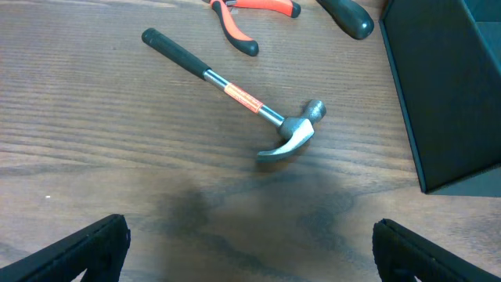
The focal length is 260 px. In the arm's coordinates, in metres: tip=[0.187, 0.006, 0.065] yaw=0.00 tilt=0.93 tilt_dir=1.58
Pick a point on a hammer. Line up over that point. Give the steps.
Hammer: pixel (294, 128)
Spot straight below the gripper: (252, 248)
Error right in the picture ≈ 0.031 m
Error up in the picture ≈ 0.079 m
Picture right, in the arm's axes = (cos(yaw), sin(yaw)) = (cos(0.00), sin(0.00)) = (1.000, 0.000)
Picture up, in the arm's axes = (-sin(yaw), cos(yaw)) = (0.000, 1.000)
Move = error right × picture right + error up × picture up = 0.031 × (1.000, 0.000) + 0.079 × (0.000, 1.000) = (0.031, 0.079) m
New position = tip + move = (0.187, 0.006) + (0.031, 0.079) = (0.218, 0.085) m
Length of the move = √(0.031² + 0.079²) = 0.085 m
Lined up already (within 0.02 m)? 0.085 ≥ 0.02, so no
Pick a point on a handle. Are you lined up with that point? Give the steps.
Handle: pixel (155, 39)
Spot straight below the gripper: (252, 248)
Error right in the picture ≈ -0.090 m
Error up in the picture ≈ 0.177 m
Picture right, in the arm's axes = (cos(yaw), sin(yaw)) = (cos(0.00), sin(0.00)) = (1.000, 0.000)
Picture up, in the arm's axes = (-sin(yaw), cos(yaw)) = (0.000, 1.000)
Move = error right × picture right + error up × picture up = -0.090 × (1.000, 0.000) + 0.177 × (0.000, 1.000) = (-0.090, 0.177) m
New position = tip + move = (0.187, 0.006) + (-0.090, 0.177) = (0.097, 0.183) m
Length of the move = √((-0.090)² + 0.177²) = 0.199 m
Lined up (within 0.02 m)? 0.199 ≥ 0.02, so no
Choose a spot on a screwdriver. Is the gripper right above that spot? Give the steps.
Screwdriver: pixel (350, 16)
Spot straight below the gripper: (252, 248)
Error right in the picture ≈ 0.093 m
Error up in the picture ≈ 0.203 m
Picture right, in the arm's axes = (cos(yaw), sin(yaw)) = (cos(0.00), sin(0.00)) = (1.000, 0.000)
Picture up, in the arm's axes = (-sin(yaw), cos(yaw)) = (0.000, 1.000)
Move = error right × picture right + error up × picture up = 0.093 × (1.000, 0.000) + 0.203 × (0.000, 1.000) = (0.093, 0.203) m
New position = tip + move = (0.187, 0.006) + (0.093, 0.203) = (0.280, 0.209) m
Length of the move = √(0.093² + 0.203²) = 0.223 m
Lined up (within 0.02 m)? 0.223 ≥ 0.02, so no
